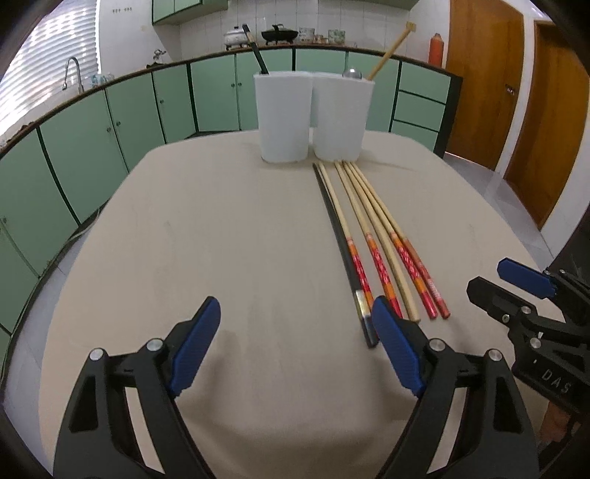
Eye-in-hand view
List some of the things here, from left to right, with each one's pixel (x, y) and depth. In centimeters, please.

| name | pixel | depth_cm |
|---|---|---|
| green cabinet | [132, 103] | 99.3 |
| green cabinet | [171, 86] | 128.7 |
| green cabinet | [214, 81] | 144.3 |
| green cabinet | [247, 65] | 131.3 |
| white plastic cup | [283, 98] | 22.9 |
| green cabinet | [312, 59] | 119.5 |
| white plastic cup | [341, 105] | 24.0 |
| green cabinet | [379, 114] | 136.4 |
| green cabinet | [416, 79] | 108.0 |

